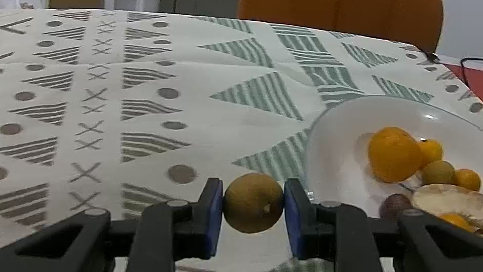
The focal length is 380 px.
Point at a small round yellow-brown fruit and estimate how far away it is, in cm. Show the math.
Pixel: (254, 197)
Edges: (253, 173), (253, 233)
Apparent size = 233 − 173 = 60 px
Actual size ≈ 2.2 cm
Distance = focal length × actual size ÷ apparent size = 380 × 2.2 ÷ 60 = 13.9 cm
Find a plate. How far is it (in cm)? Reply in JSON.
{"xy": [336, 163], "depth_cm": 25.4}
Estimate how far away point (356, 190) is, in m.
0.254
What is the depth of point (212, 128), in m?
0.285
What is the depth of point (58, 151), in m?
0.227
